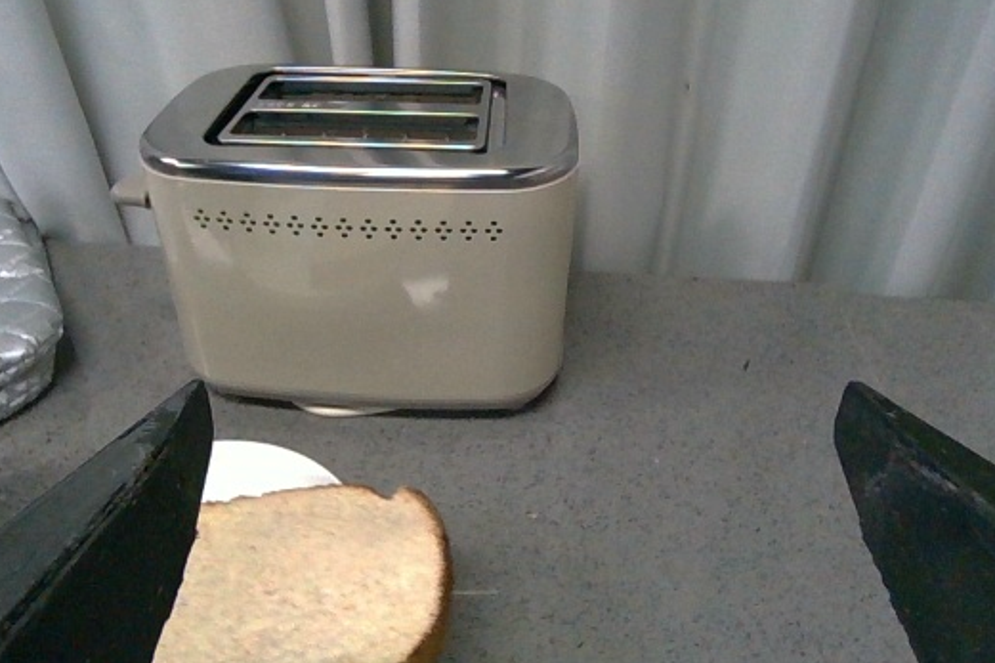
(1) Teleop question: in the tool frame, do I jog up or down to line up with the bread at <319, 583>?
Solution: It's down in the gripper's frame.
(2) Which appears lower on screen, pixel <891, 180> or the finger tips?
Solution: In the frame, the finger tips appear lower than pixel <891, 180>.
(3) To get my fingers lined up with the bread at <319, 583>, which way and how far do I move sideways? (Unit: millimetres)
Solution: About 60 mm to the left, I think.
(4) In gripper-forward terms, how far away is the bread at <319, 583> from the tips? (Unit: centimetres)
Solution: Estimated 12.1 cm.
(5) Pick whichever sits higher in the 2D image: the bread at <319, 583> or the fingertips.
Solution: The fingertips are higher in the 2D image.
